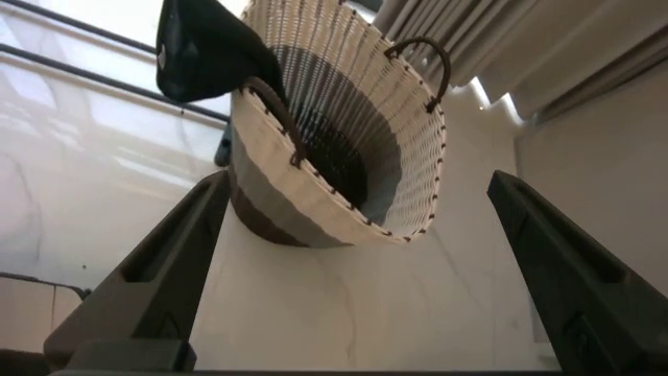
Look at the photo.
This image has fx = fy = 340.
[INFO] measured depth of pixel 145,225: 70.4 centimeters
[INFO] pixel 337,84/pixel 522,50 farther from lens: Pixel 522,50
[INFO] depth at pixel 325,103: 101.2 centimeters
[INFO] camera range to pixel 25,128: 68.3 centimeters
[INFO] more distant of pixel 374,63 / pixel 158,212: Pixel 374,63
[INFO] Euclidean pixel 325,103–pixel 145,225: 58.3 centimeters
